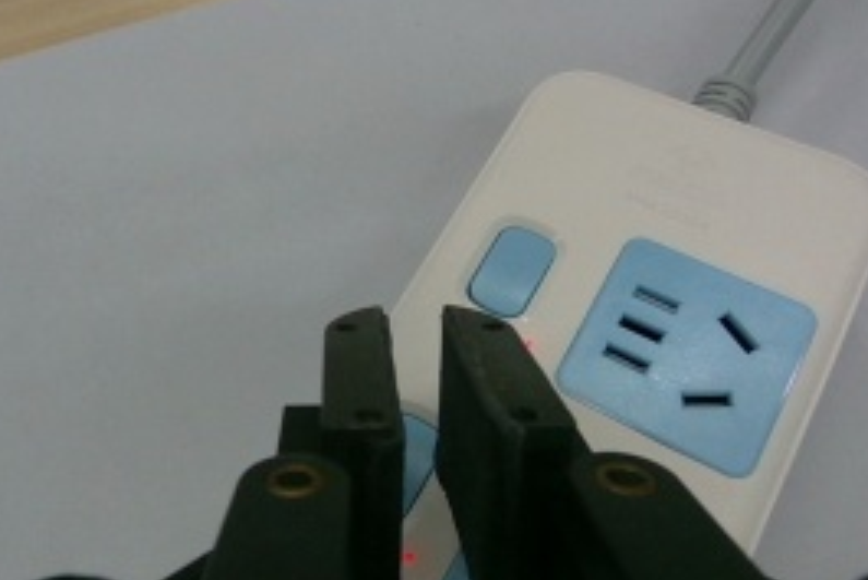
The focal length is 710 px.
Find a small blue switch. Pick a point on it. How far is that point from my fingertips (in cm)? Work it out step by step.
Where the fingertips would meet: pixel (417, 365), depth ≈ 11.4 cm
Small blue switch: pixel (515, 270), depth ≈ 13.1 cm
Ahead = object depth − fingertip depth = 13.1 − 11.4 = 1.7 cm
Right of the fingertips ≈ 2.0 cm
Down from the fingertips ≈ -1.6 cm
Total distance = √(ahead² + right² + down²) = √(1.7² + 2.0² + (-1.6)²) = 3.1 cm
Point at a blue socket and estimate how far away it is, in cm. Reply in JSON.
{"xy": [682, 348], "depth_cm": 12.0}
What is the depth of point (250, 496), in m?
0.066
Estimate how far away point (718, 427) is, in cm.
11.5
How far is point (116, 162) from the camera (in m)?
0.193
